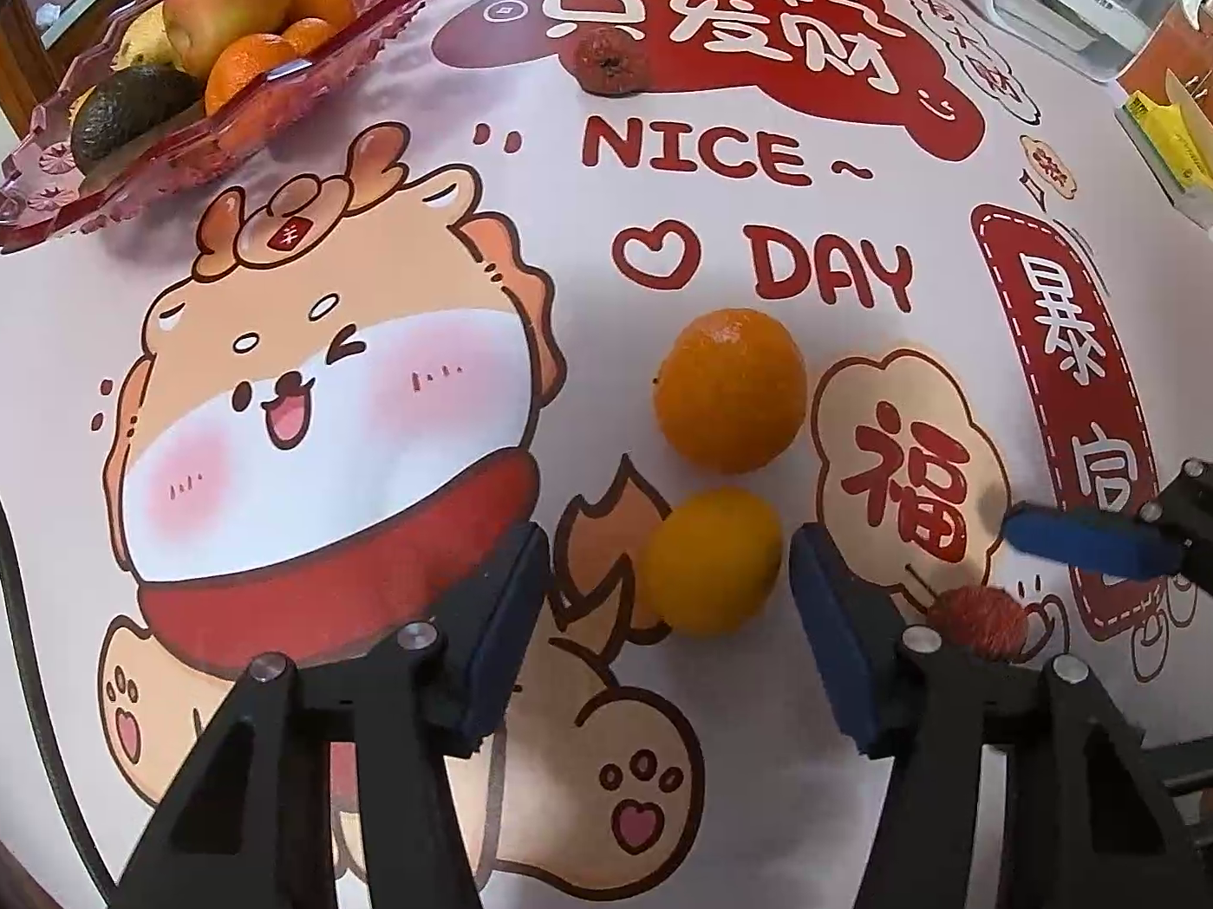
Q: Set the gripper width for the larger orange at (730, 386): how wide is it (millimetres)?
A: 36
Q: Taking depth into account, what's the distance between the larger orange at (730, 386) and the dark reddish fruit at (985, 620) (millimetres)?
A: 96
